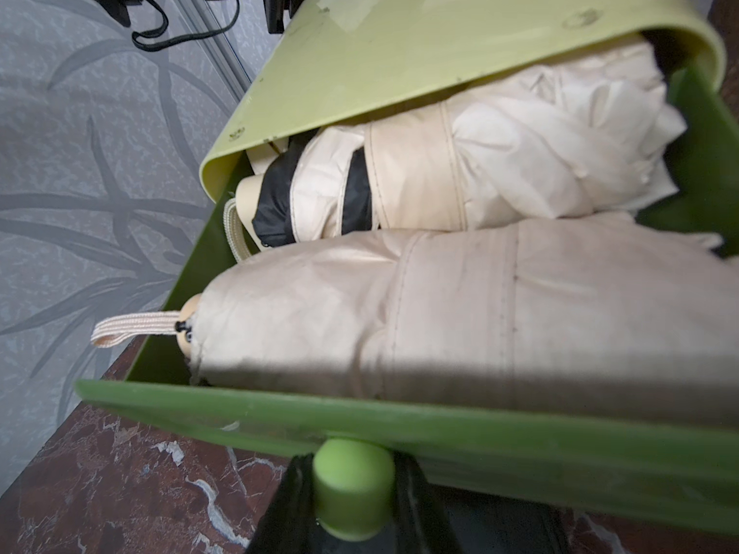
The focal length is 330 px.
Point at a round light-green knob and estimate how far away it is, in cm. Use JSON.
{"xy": [353, 467], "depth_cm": 7.8}
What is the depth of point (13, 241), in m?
0.434
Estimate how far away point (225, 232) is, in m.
0.169
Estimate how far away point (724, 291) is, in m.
0.063
